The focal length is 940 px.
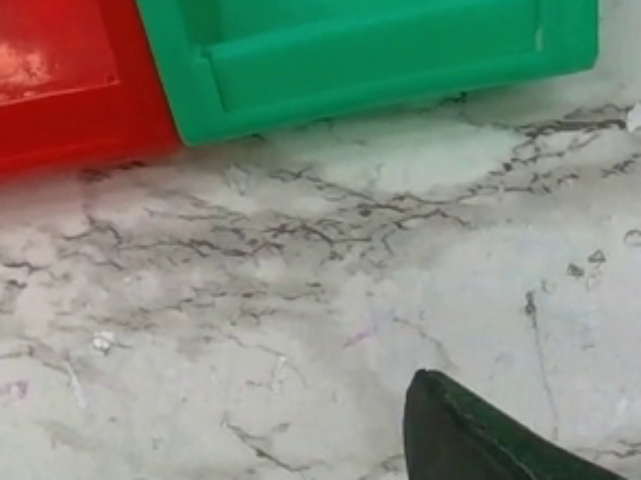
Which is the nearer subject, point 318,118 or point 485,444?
point 485,444

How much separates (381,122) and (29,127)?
0.11 metres

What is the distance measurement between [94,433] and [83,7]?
149 millimetres

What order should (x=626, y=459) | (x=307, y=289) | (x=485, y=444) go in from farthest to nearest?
(x=307, y=289), (x=626, y=459), (x=485, y=444)

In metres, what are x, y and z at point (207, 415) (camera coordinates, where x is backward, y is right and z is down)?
(-0.289, -0.036, 0.055)

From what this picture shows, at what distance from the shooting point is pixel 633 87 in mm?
297

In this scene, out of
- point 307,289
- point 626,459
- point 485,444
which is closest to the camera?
point 485,444

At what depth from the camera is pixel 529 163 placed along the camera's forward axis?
295mm

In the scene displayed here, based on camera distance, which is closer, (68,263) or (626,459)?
(626,459)

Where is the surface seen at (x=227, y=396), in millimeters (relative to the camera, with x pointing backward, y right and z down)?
(-290, -30, 48)

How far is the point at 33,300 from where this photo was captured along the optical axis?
12.13 inches

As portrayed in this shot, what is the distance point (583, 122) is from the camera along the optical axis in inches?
11.66

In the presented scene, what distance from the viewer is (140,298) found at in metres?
0.30

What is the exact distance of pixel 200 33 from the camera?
11.02 inches

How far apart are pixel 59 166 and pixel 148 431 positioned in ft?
0.29

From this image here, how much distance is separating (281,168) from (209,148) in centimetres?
2.6

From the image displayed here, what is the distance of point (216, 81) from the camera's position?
0.27 m

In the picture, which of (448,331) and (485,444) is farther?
(448,331)

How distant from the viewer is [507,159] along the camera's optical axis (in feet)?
0.97

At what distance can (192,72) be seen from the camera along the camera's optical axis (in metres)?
0.27

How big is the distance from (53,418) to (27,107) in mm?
100

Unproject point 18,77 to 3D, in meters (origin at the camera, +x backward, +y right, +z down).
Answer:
(-0.327, -0.108, -0.058)

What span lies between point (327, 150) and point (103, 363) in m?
0.10
